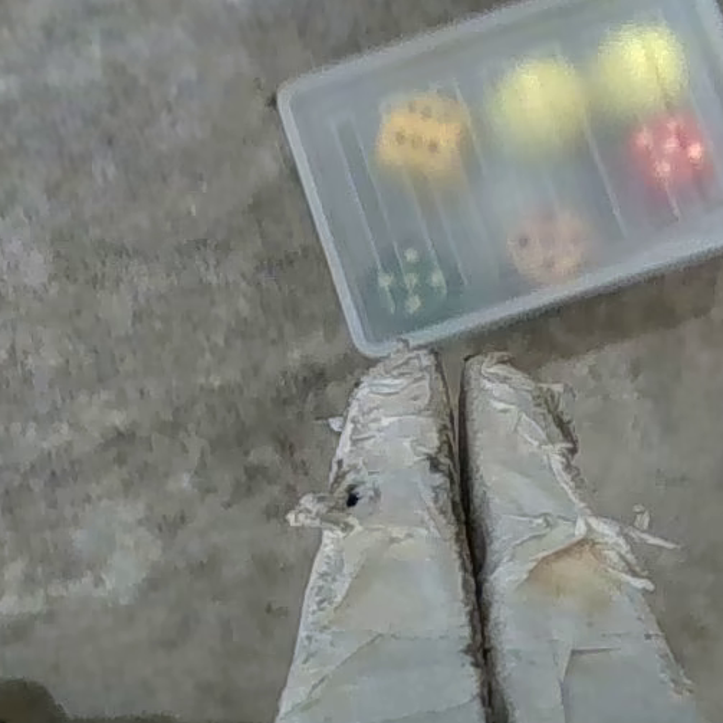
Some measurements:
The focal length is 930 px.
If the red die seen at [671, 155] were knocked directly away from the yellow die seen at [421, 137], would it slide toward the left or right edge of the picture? right
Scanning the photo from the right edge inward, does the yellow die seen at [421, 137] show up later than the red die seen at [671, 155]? yes
